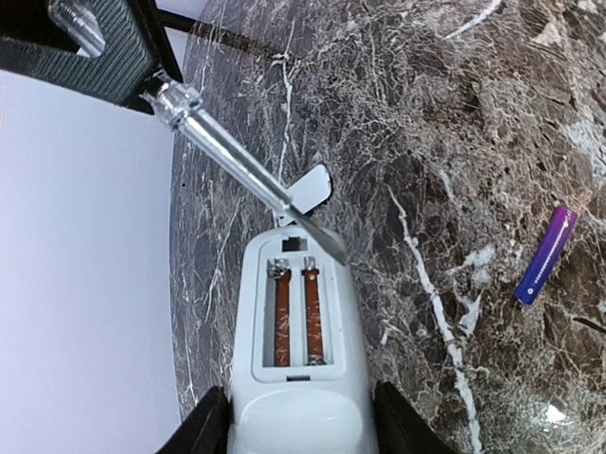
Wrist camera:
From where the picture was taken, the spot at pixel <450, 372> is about 0.14 m away.
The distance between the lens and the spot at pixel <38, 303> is 0.41 m.
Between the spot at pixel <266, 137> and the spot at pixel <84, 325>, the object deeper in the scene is the spot at pixel <84, 325>.
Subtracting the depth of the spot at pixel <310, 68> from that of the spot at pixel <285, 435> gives -0.18 m.
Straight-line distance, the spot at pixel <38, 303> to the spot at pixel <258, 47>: 0.52 m.
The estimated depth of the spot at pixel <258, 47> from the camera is 0.34 m.
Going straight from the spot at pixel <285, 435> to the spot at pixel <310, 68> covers 0.26 m.
